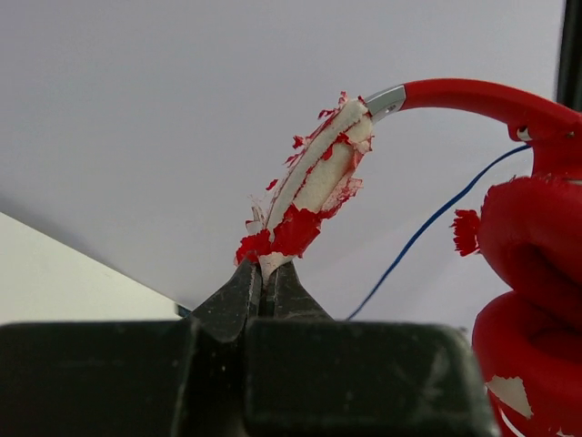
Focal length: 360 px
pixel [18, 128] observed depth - 505 millimetres
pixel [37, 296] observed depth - 569 millimetres
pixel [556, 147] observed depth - 140 millimetres
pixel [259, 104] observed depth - 577 millimetres
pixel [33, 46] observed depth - 440 millimetres
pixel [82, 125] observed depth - 526 millimetres
